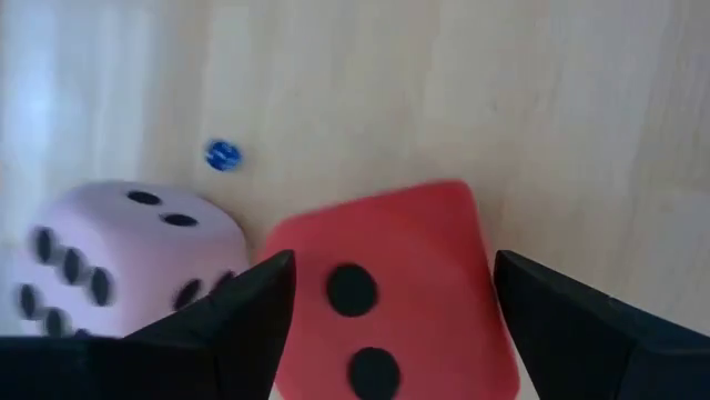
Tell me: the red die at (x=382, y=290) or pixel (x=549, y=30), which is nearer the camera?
the red die at (x=382, y=290)
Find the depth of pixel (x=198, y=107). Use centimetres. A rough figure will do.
23 cm
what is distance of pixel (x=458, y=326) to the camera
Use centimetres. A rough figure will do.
11 cm
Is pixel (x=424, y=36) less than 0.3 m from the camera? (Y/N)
Y
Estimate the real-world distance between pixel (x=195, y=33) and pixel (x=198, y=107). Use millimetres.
46 mm
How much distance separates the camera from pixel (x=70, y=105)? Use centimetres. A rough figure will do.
26 cm
